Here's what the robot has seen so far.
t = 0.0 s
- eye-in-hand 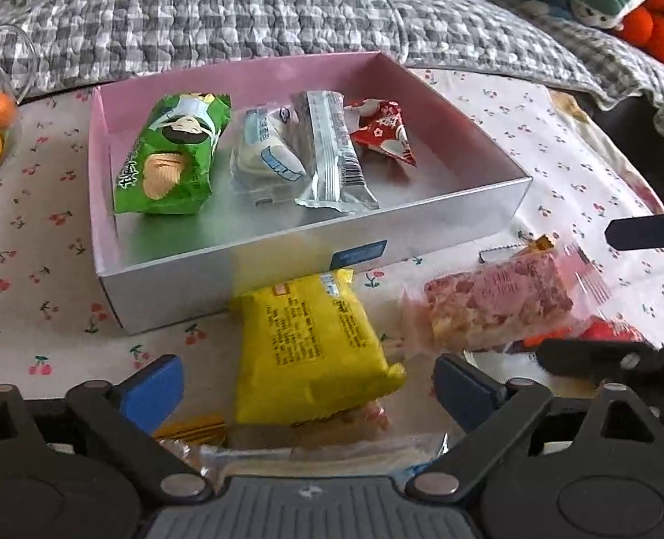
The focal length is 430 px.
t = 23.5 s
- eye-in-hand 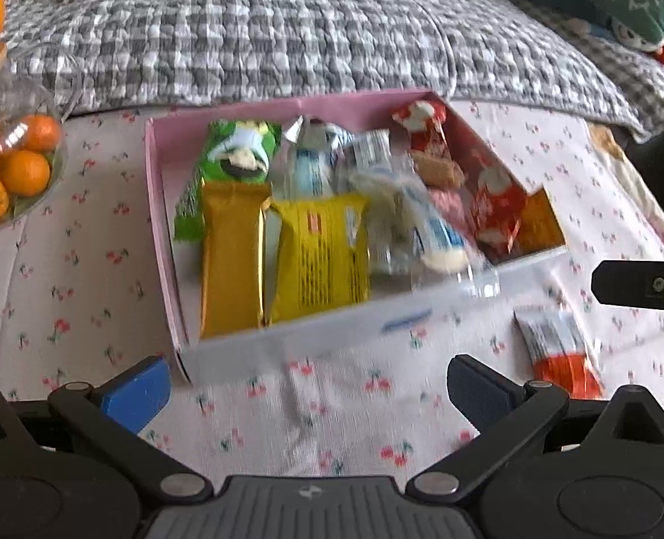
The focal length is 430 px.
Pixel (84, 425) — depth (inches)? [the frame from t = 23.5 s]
2.9 in.
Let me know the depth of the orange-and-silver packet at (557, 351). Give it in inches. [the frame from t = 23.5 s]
9.8 in.
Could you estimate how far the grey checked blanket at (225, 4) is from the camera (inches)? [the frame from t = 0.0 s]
14.1 in.
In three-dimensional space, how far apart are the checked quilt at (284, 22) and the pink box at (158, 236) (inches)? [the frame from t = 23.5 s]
10.7 in.
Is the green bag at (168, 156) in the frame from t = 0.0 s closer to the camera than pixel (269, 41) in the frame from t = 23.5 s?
Yes.
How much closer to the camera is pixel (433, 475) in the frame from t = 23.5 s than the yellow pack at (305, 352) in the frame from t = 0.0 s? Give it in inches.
3.6 in.
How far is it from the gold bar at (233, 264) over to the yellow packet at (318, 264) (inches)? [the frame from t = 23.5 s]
1.9 in.
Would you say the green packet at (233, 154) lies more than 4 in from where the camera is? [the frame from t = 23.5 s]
Yes.
